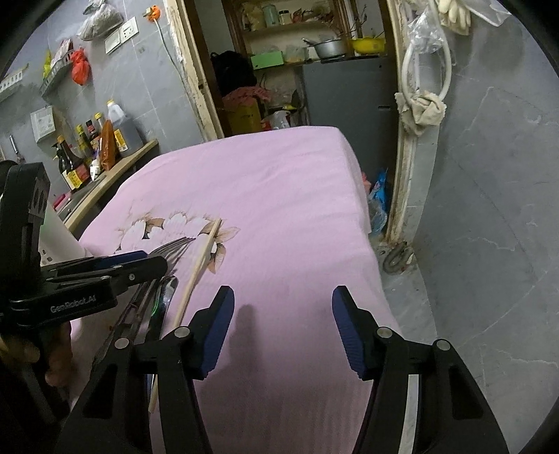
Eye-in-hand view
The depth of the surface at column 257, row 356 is 11.3 cm.
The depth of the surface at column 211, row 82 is 61.0 cm.
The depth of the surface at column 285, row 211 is 20.9 cm.
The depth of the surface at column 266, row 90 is 146.5 cm.
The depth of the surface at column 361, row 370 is 6.3 cm.
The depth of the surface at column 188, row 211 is 24.1 cm.
